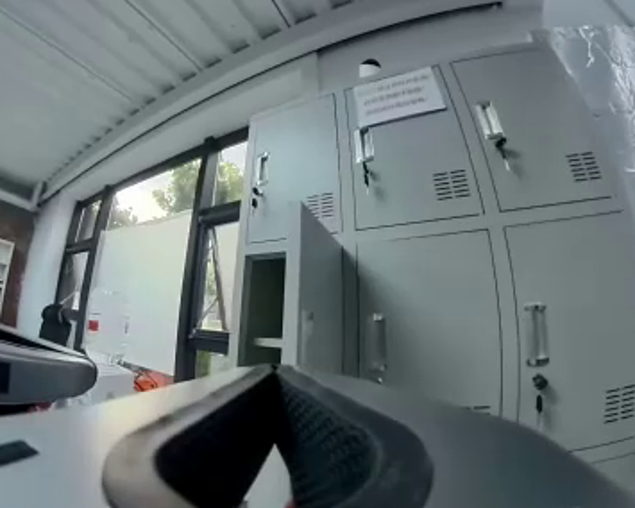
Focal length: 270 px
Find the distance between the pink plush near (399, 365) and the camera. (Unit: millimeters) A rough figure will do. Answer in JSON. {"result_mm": null}
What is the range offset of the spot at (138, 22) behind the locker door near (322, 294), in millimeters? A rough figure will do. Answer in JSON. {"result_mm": 646}
